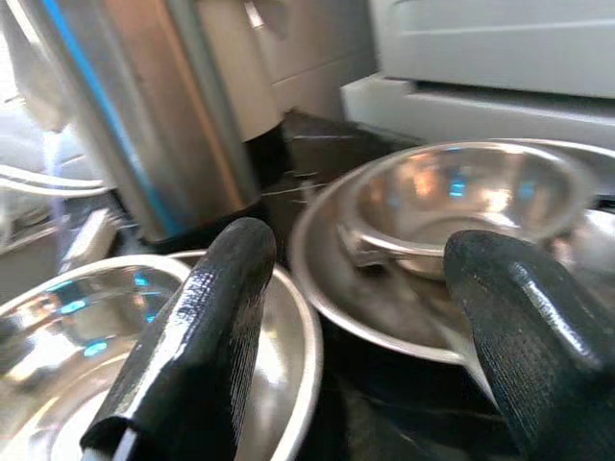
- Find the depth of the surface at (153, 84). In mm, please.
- around 259 millimeters
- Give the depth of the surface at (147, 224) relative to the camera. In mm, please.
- around 310 millimeters
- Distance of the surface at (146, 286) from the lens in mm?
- around 201 millimeters
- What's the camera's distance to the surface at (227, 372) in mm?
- around 61 millimeters
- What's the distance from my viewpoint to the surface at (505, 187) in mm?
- around 220 millimeters
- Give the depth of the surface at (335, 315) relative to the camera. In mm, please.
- around 158 millimeters
